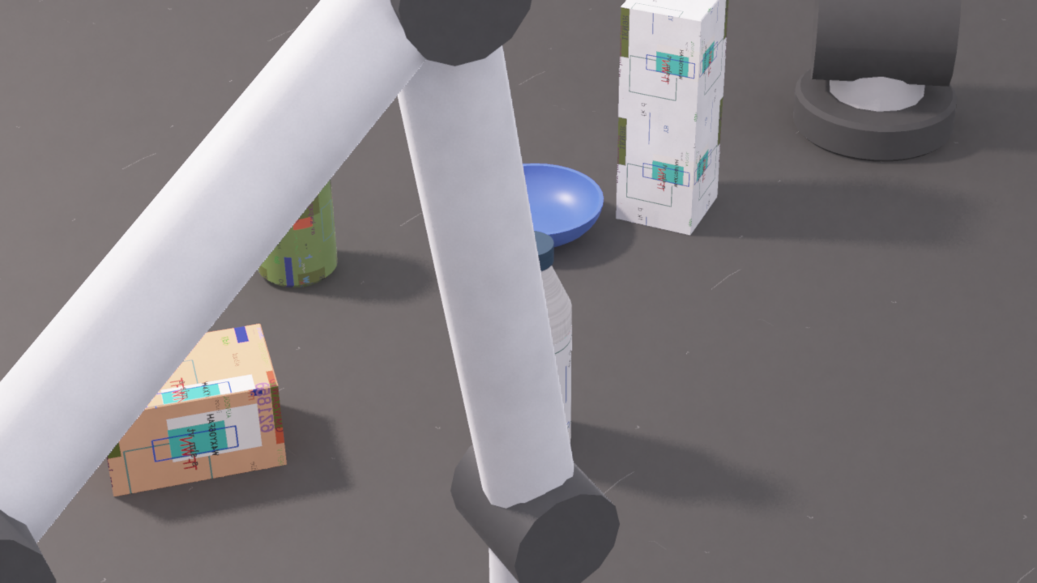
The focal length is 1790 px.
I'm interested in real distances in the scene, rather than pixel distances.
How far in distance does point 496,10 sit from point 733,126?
0.912 m

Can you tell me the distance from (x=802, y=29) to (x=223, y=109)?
0.561 meters

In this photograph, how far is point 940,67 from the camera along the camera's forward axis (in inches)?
58.32

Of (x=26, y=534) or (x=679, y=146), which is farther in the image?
(x=679, y=146)

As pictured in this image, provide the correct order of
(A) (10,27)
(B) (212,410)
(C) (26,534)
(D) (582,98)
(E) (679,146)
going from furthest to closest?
(A) (10,27)
(D) (582,98)
(E) (679,146)
(B) (212,410)
(C) (26,534)

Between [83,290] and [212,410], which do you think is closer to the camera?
[83,290]

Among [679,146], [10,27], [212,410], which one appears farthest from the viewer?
[10,27]

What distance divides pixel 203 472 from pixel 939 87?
0.748 m

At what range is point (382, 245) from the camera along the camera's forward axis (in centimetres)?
141.9

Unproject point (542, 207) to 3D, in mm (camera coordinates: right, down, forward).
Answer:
(19, -68, 1456)

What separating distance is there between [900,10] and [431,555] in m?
0.641

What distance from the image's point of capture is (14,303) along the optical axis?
4.455 feet

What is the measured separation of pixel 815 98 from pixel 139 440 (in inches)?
27.01

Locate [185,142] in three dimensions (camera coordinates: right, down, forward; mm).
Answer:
(-290, -130, 1560)

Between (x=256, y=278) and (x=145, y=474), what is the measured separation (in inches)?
10.05

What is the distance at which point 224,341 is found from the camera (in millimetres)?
1198

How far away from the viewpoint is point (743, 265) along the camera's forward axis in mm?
1390

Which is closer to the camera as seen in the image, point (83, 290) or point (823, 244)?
point (83, 290)

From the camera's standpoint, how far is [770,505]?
1156mm

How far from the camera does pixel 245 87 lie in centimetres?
164.6

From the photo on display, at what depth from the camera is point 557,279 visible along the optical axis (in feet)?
3.748

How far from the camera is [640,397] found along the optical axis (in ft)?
4.106

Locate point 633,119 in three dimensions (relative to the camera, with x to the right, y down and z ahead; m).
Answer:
(0.090, -0.134, 1.391)
